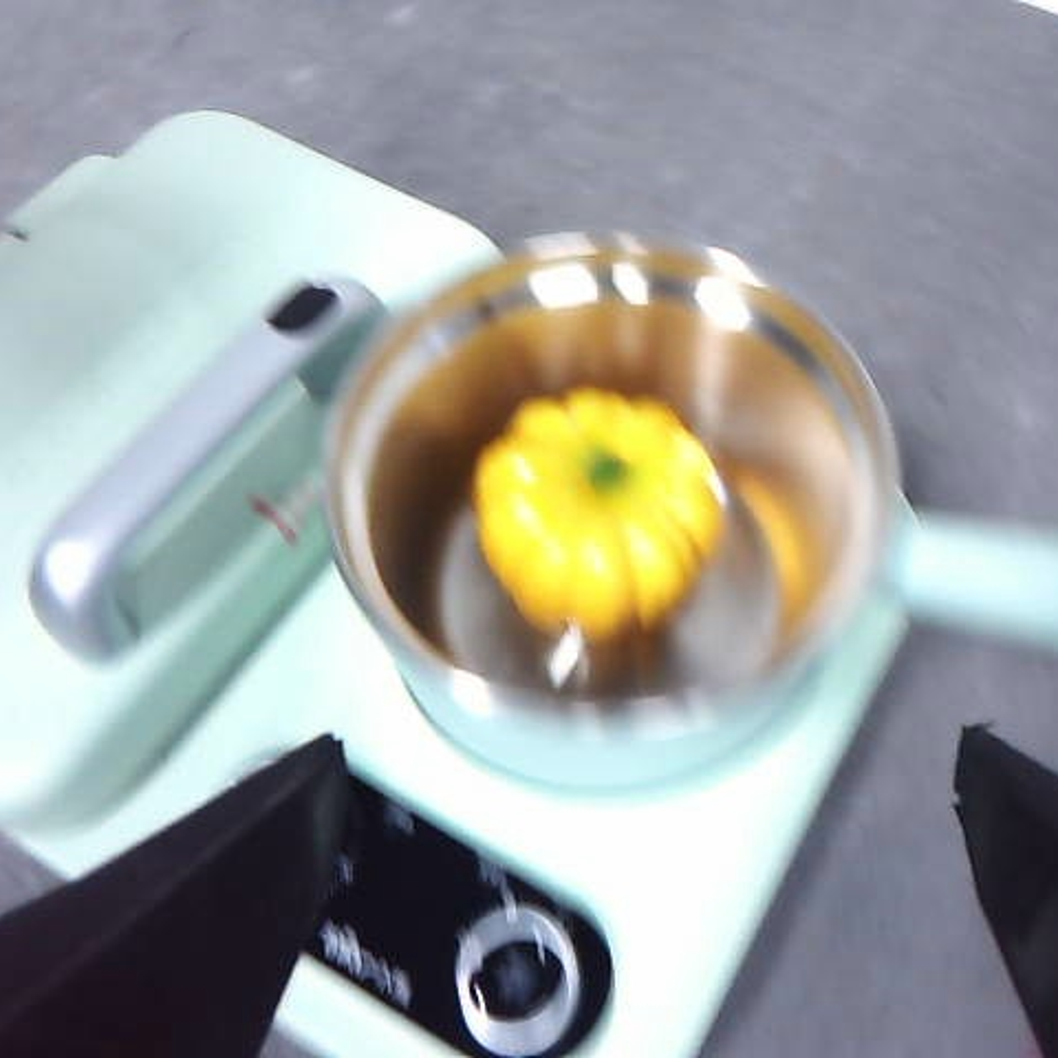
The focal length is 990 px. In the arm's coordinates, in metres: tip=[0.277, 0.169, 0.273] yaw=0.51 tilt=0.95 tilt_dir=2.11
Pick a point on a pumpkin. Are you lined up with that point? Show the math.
Pumpkin: at (598, 503)
Going straight down, the gripper lands at: (668, 996)
Offset right in the picture ≈ -0.021 m
Offset up in the picture ≈ 0.127 m
Picture right, in the arm's axes = (cos(yaw), sin(yaw)) = (cos(0.51), sin(0.51)) = (0.873, 0.488)
Picture up, in the arm's axes = (-sin(yaw), cos(yaw)) = (-0.488, 0.873)
Move = offset right × picture right + offset up × picture up = -0.021 × (0.873, 0.488) + 0.127 × (-0.488, 0.873) = (-0.080, 0.101) m
Target = tip + move = (0.277, 0.169) + (-0.080, 0.101) = (0.197, 0.270) m
Distance to move = √((-0.080)² + 0.101²) = 0.129 m
Lined up (within 0.02 m)? 0.129 ≥ 0.02, so no
